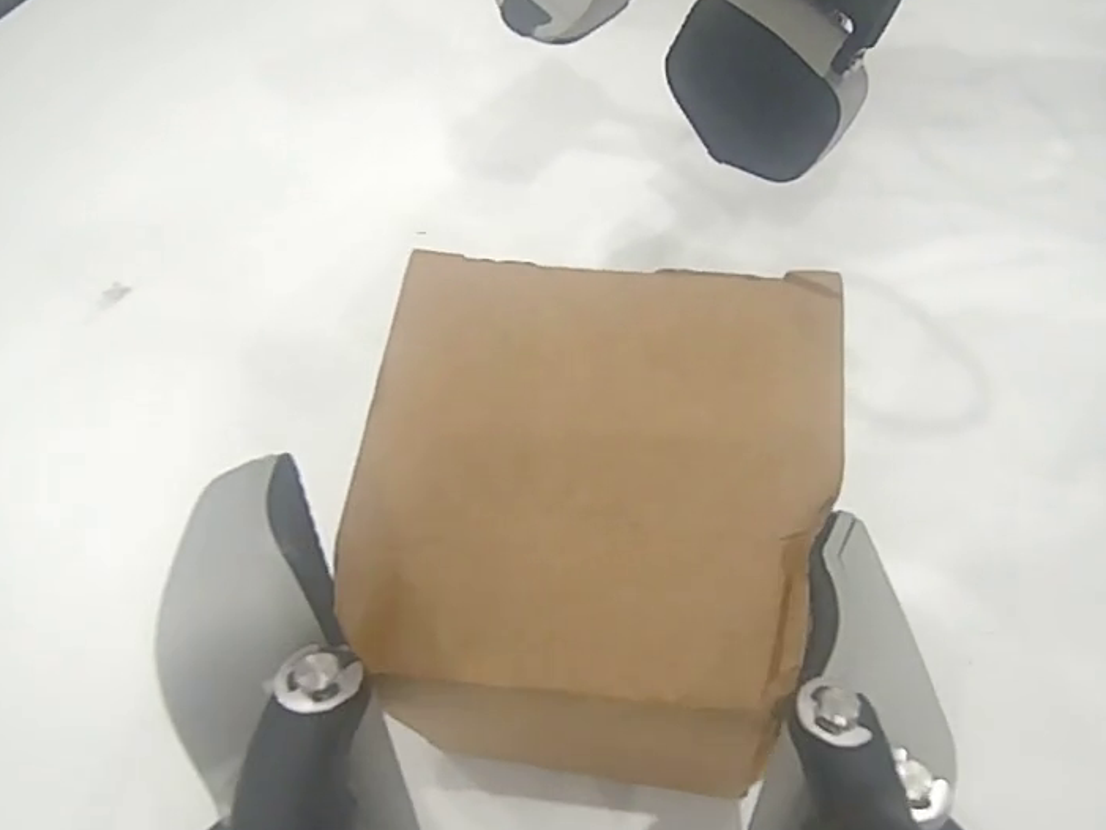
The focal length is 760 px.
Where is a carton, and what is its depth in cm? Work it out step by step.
Location: (601, 499)
Opposite edges: (357, 460), (812, 543)
Size in the image = √((812 − 357)² + (543 − 460)²) = 463 px
True size ≈ 7.5 cm
Distance = focal length × true size / size in the image = 760 × 7.5 / 463 = 12.3 cm
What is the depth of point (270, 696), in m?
0.09
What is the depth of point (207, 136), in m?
0.29
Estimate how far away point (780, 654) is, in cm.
11.2
